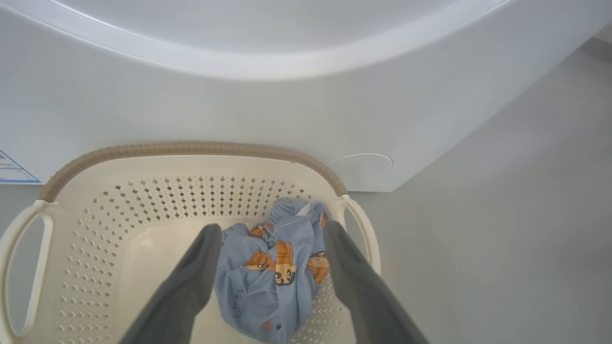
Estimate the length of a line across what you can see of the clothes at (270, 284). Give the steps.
Actual span ≈ 16.5 cm
Edges: (261, 341), (284, 198)
Span in the image = √((284 - 261)² + (341 - 198)²) = 145 px
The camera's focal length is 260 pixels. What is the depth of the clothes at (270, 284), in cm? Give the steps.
Depth = focal length · actual span / span in the image = 260 · 16.5 / 145 = 29.6 cm
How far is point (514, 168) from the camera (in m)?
0.556
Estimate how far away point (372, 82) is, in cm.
21.0
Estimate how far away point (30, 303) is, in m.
0.190
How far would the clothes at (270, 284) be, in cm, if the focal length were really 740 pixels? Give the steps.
Depth = focal length · actual span / span in the image = 740 · 16.5 / 145 = 84.2 cm
